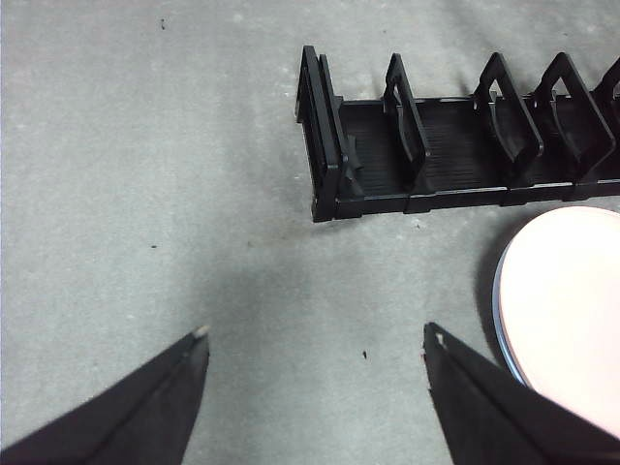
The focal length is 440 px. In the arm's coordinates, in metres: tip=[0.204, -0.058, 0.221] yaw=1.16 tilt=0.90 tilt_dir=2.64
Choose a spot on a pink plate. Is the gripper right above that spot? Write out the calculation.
Pink plate: pixel (567, 310)
Where the gripper would land: (285, 431)
Offset right in the picture ≈ 0.222 m
Offset up in the picture ≈ 0.090 m
Picture right, in the arm's axes = (cos(yaw), sin(yaw)) = (cos(1.16), sin(1.16)) = (0.399, 0.917)
Picture up, in the arm's axes = (-sin(yaw), cos(yaw)) = (-0.917, 0.399)
Move = offset right × picture right + offset up × picture up = 0.222 × (0.399, 0.917) + 0.090 × (-0.917, 0.399) = (0.006, 0.239) m
Target = tip + move = (0.204, -0.058) + (0.006, 0.239) = (0.210, 0.181) m
Distance to move = √(0.006² + 0.239²) = 0.239 m
Lined up (within 0.02 m)? 0.239 ≥ 0.02, so no
